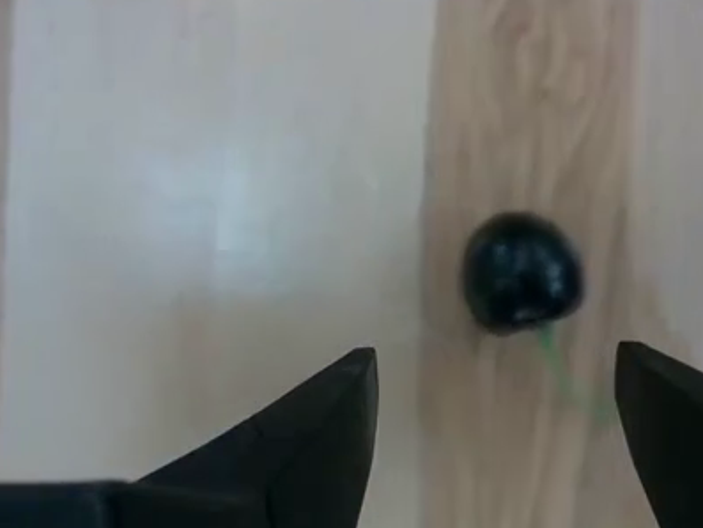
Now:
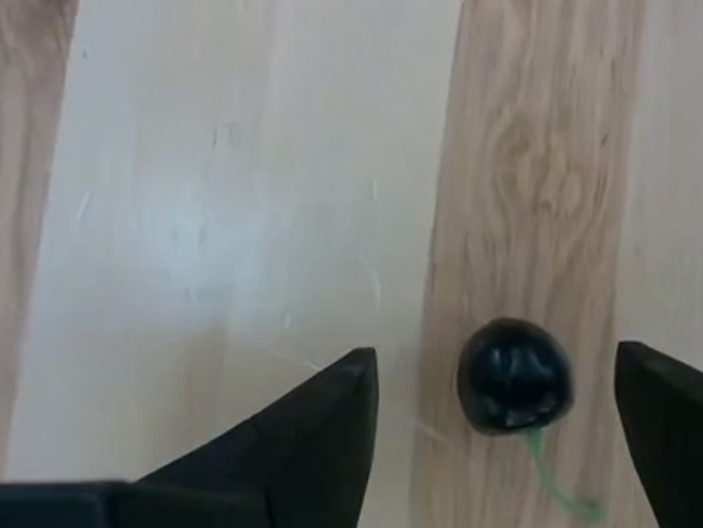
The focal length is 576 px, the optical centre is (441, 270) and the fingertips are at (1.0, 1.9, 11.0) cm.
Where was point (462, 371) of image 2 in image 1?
[466, 271]
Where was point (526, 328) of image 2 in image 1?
[532, 222]
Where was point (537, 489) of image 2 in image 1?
[550, 390]
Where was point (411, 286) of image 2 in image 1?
[407, 185]
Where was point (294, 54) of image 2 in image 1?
out of view
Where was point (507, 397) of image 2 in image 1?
[515, 295]
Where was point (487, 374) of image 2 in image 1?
[493, 272]
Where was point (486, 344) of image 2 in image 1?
[489, 242]
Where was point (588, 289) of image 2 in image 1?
[598, 180]
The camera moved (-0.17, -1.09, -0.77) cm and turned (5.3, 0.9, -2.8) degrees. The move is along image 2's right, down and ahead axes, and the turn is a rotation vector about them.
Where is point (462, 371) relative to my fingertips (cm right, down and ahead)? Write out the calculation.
Same point in image 1: (466, 271)
Lens distortion: small
With the camera's turn undone = (466, 271) rotated by (-5.3, -0.9, 2.8) degrees = (456, 325)
Disparity in y = 325 - 371 = -46 px
Pixels from centre = 325 - 270 = 55 px
Depth = (focal length * move down - pixels from centre * move ahead) / disparity = (576 * (-1.09) - 55 * (-0.77)) / (-46) = (-627.84 - (-42.35)) / (-46) = -585.49 / (-46) = 12.7 cm
Right of the camera = (x - centre x) * depth / focal length = (462 - 441) * 12.7 / 576 = 0.5 cm
Down from the camera = (y - centre y) * depth / focal length = (371 - 270) * 12.7 / 576 = 2.2 cm
From the fingertips = (right, down, depth) - fingertips = (0.5, 2.2, 12.7) - (1.0, 1.9, 11.0) = (-0.5, 0.3, 1.7) cm
Is that point where the fingertips would close? no
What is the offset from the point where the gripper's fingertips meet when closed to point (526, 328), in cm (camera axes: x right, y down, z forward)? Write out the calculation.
Same point in image 1: (532, 222)
Lens distortion: small
With the camera's turn undone = (532, 222) rotated by (-5.3, -0.9, 2.8) degrees = (523, 280)
Disparity in y = 280 - 328 = -48 px
Pixels from centre = 280 - 270 = 10 px
Depth = (focal length * move down - pixels from centre * move ahead) / disparity = (576 * (-1.09) - 10 * (-0.77)) / (-48) = (-627.84 - (-7.7)) / (-48) = -620.14 / (-48) = 12.9 cm
Right of the camera = (x - centre x) * depth / focal length = (526 - 441) * 12.9 / 576 = 1.9 cm
Down from the camera = (y - centre y) * depth / focal length = (328 - 270) * 12.9 / 576 = 1.3 cm
From the fingertips = (right, down, depth) - fingertips = (1.9, 1.3, 12.9) - (1.0, 1.9, 11.0) = (0.9, -0.6, 1.9) cm
Is that point where the fingertips would close? no
